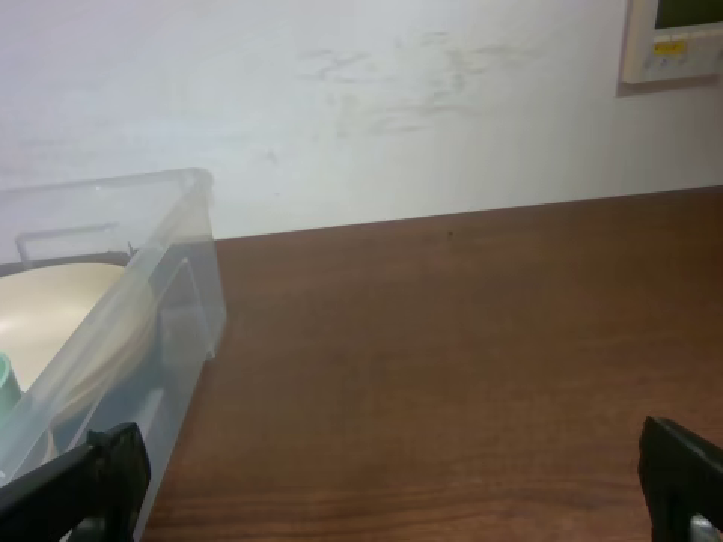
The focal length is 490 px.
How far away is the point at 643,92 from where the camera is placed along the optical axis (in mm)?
548

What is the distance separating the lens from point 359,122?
0.565 m

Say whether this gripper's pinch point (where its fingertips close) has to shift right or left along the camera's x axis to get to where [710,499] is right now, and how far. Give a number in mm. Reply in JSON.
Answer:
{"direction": "right", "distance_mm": 46}

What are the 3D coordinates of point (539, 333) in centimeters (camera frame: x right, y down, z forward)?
(14.7, 5.1, 39.5)

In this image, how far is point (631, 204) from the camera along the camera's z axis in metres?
0.594

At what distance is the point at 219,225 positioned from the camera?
628 mm

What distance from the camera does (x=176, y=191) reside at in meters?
0.419

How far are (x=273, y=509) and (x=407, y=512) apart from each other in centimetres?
7.7

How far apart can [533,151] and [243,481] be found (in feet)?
1.583

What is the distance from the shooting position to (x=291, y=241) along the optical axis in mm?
612

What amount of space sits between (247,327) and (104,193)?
0.168 metres

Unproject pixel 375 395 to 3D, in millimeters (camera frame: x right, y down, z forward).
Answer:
(11, 90, 355)

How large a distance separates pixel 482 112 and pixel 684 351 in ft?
1.099

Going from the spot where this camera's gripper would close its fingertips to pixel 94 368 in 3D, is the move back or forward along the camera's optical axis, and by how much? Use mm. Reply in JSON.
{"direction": "forward", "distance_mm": 128}

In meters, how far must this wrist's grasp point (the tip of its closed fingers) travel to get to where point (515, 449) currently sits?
0.235

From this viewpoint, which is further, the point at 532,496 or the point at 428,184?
the point at 428,184

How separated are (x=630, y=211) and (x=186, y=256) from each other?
1.664 ft

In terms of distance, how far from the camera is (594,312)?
0.411 metres

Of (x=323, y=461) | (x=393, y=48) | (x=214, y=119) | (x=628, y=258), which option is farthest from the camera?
(x=214, y=119)

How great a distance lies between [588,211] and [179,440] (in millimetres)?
513

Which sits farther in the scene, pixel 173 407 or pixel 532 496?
pixel 173 407

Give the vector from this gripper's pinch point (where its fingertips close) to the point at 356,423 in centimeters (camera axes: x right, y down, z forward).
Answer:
(-0.7, 7.0, 23.9)

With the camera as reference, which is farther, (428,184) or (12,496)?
(428,184)

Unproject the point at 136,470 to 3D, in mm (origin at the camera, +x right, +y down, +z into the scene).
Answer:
(-44, 39, 96)

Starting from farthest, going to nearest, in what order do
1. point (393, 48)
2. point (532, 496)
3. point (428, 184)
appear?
point (428, 184) > point (393, 48) > point (532, 496)

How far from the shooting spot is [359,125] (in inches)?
22.27

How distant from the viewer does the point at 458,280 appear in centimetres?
48.3
